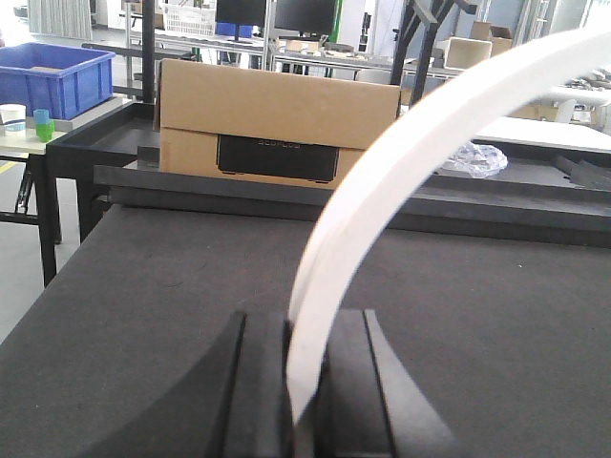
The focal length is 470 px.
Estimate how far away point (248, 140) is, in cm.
89.7
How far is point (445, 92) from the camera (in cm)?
8.9
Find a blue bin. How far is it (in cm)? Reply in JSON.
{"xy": [54, 75], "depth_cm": 129.3}
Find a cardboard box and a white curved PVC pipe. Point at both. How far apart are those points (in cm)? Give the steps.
Cardboard box: pixel (276, 130), depth ≈ 89.1 cm
White curved PVC pipe: pixel (382, 181), depth ≈ 8.4 cm
Gap in the image plane ≈ 15.1 cm
Depth gap = 89.1 - 8.4 = 80.7 cm
Total distance = sqrt(gap in the image plane^2 + depth gap^2) = sqrt(15.1^2 + 80.7^2) = 82.1 cm
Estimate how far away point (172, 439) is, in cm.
6.3
